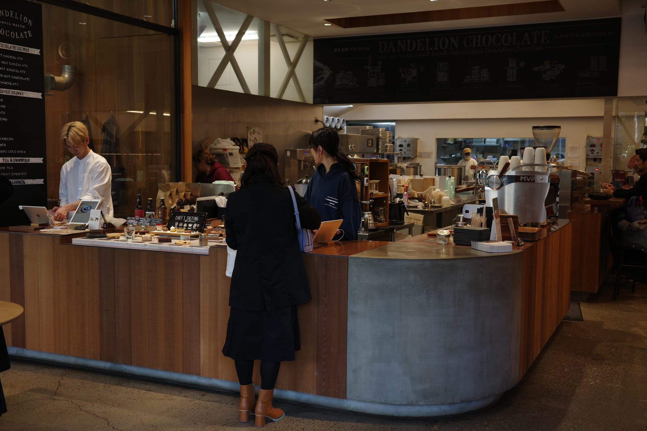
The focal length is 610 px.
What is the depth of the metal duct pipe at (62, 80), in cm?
540.6
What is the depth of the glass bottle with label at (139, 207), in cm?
483.6
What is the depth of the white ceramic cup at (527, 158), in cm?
438.7
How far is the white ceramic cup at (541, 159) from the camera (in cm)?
441.0
